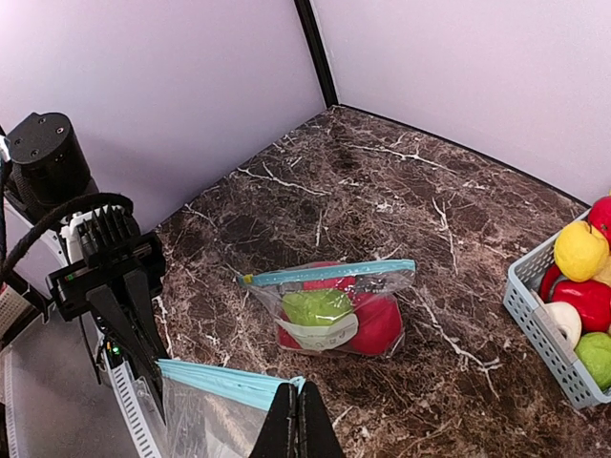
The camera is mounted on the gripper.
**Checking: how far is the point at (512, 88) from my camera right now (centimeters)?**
46.8

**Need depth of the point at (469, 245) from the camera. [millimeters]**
473

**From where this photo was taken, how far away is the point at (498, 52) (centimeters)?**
44.6

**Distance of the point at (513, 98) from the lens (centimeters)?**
48.1

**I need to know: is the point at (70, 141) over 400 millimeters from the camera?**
no

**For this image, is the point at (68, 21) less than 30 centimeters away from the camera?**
no

